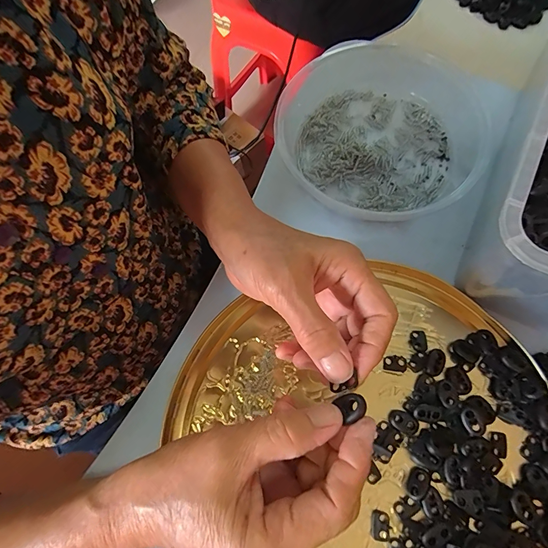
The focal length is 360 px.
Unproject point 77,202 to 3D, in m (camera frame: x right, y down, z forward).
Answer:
(-0.123, -0.045, 0.226)

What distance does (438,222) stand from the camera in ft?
1.074

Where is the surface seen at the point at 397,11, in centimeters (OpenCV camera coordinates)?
(22.6, -48.0, 66.0)

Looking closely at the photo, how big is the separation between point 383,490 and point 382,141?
31.4 centimetres

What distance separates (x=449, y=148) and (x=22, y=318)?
0.388 meters

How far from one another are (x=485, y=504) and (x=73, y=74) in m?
0.379

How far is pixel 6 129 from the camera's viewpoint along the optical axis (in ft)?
0.589

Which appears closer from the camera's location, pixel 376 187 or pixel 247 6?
pixel 376 187

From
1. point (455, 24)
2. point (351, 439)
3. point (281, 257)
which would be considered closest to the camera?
point (351, 439)

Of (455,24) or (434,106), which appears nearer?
(434,106)

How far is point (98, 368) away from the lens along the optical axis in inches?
13.38

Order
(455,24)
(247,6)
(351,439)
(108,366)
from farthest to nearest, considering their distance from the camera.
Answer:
(247,6)
(455,24)
(108,366)
(351,439)

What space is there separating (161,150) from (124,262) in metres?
0.102

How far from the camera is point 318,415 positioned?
19.3cm

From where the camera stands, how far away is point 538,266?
17.9cm

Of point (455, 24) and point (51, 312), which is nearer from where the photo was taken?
point (51, 312)

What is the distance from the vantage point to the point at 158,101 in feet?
1.025

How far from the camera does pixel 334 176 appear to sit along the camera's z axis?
35.3cm

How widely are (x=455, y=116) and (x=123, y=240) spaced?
0.330 m

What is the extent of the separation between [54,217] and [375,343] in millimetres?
207

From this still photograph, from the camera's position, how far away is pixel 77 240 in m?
0.242

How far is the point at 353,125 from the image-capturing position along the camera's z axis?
375 millimetres

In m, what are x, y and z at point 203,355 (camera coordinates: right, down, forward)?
(-0.061, 0.070, 0.314)
